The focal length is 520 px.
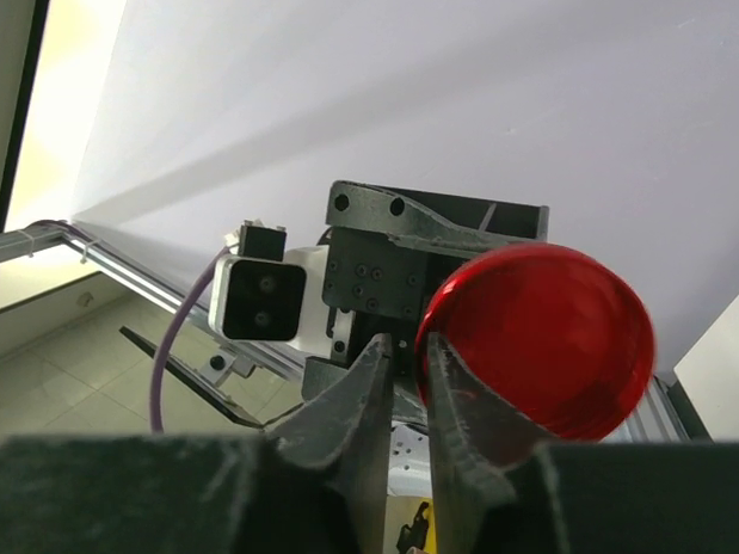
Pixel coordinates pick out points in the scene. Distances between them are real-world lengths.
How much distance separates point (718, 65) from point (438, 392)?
682 mm

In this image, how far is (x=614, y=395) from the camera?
149 millimetres

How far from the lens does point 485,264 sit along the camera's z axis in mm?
149

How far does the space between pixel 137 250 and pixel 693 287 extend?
865mm

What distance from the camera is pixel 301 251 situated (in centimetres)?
28.3

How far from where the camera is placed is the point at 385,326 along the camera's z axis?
0.259 metres

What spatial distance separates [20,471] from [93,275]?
398.7cm

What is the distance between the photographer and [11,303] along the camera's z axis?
3.026 metres

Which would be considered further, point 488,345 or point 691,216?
point 691,216

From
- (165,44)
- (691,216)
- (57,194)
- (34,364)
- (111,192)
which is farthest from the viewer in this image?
(34,364)

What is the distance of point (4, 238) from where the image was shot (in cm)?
85.5

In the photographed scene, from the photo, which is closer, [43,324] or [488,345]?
[488,345]

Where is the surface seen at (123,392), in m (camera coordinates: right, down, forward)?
(-1.450, 0.685, 3.186)

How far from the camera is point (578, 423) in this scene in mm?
151

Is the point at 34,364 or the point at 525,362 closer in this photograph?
the point at 525,362

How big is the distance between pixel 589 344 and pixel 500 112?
57.3 centimetres

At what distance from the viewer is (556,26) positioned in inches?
24.17

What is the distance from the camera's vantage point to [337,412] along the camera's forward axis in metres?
0.087

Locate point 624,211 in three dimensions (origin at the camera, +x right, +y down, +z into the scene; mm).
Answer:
(342, -87, 659)

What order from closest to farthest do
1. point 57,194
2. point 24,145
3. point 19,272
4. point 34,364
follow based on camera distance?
point 24,145 → point 57,194 → point 19,272 → point 34,364

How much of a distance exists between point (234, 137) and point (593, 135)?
1.676ft

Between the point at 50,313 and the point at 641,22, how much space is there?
12.027 feet

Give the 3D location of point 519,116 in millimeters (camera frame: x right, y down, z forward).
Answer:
(198, -210, 660)
